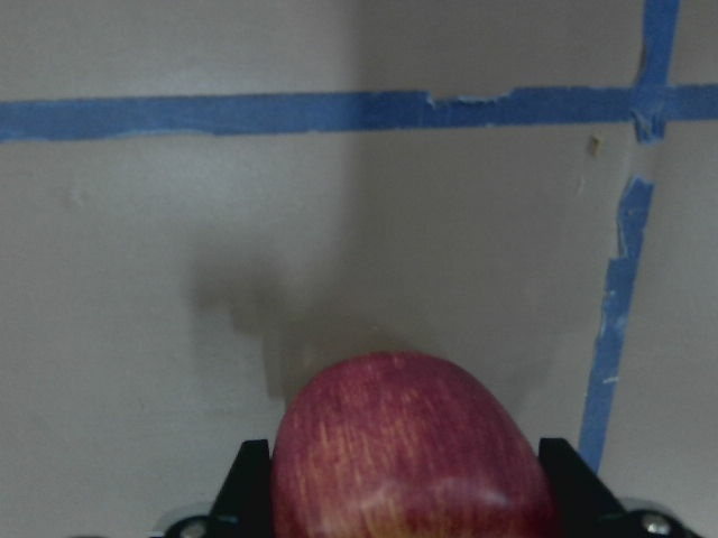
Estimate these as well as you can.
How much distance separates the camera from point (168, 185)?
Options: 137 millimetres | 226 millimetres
137 millimetres
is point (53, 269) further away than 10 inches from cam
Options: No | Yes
No
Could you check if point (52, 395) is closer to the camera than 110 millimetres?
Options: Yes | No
No
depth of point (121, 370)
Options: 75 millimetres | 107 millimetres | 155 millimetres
155 millimetres
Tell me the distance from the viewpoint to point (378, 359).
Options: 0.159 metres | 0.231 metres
0.159 metres
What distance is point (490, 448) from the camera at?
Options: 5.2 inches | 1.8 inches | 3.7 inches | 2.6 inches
5.2 inches
